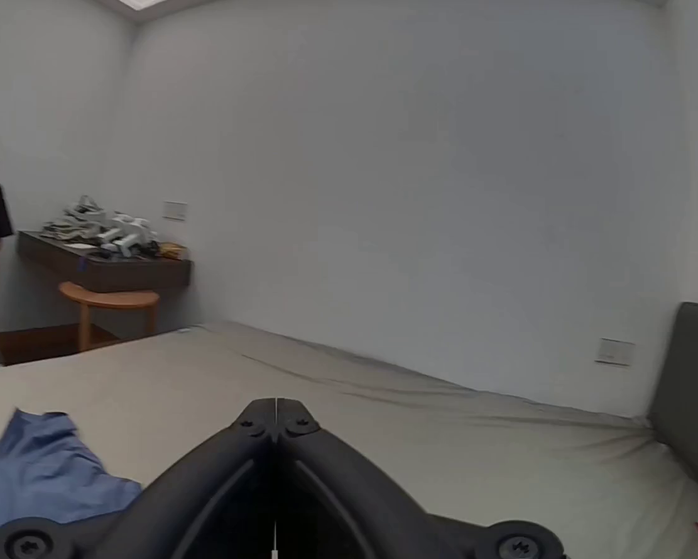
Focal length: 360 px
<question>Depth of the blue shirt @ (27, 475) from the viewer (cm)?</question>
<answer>38.9 cm.</answer>
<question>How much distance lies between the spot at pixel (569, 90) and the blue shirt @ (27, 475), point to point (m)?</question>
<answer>2.037 m.</answer>
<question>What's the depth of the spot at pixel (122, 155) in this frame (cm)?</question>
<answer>189.1 cm.</answer>
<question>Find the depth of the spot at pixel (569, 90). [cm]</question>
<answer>119.1 cm.</answer>
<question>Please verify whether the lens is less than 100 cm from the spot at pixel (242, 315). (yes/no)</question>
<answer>No.</answer>
